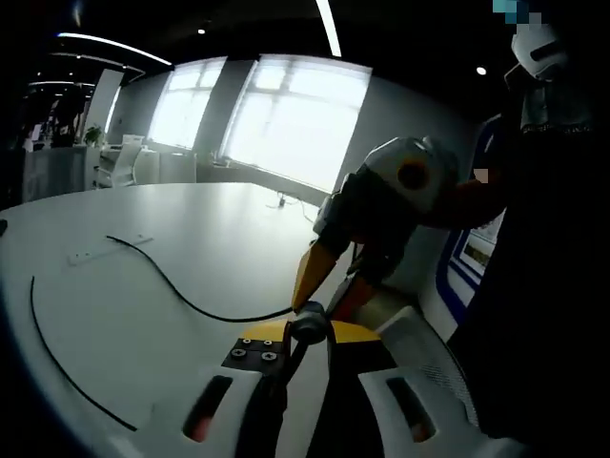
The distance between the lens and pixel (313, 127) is 235 cm.
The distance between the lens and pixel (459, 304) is 138 cm.
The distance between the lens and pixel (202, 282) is 42 cm.
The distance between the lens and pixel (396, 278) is 242 cm.
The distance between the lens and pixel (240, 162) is 265 cm.
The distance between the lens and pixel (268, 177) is 255 cm.
